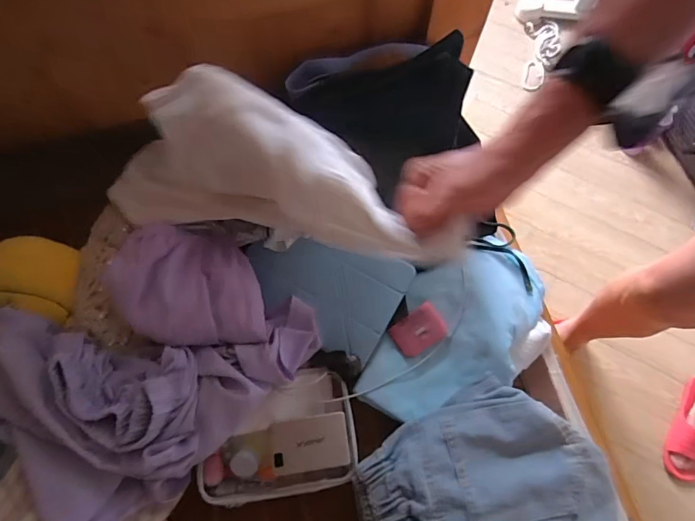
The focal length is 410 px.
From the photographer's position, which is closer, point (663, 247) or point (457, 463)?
point (457, 463)

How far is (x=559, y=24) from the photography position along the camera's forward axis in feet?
4.521

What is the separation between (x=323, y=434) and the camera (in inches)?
21.70

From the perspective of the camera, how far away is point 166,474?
1.764 feet

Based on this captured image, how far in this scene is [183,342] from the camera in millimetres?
582

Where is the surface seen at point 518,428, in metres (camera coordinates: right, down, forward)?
(0.216, 0.212, 0.520)

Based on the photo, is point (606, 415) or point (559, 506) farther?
point (606, 415)

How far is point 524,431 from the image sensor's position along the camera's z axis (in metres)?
0.519

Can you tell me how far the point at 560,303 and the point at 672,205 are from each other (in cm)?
46.7

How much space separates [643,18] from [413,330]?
1.425ft

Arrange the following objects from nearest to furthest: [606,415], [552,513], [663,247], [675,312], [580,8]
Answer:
[552,513] < [675,312] < [606,415] < [663,247] < [580,8]

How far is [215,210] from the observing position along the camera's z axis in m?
0.555

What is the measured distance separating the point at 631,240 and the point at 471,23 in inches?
33.81

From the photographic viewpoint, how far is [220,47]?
1.962 feet

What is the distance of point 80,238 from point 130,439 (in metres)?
0.488

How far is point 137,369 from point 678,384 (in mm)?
1222

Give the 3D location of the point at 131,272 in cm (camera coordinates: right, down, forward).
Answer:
(-30.2, 1.7, 57.4)

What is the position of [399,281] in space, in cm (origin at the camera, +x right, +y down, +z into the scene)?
(7.7, 3.1, 61.4)

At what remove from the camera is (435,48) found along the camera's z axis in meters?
0.586

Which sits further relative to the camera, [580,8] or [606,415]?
[580,8]

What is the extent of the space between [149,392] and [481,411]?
1.413ft

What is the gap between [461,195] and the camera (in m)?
0.316

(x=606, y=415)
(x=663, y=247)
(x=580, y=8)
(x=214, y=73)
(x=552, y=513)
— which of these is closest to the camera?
(x=214, y=73)
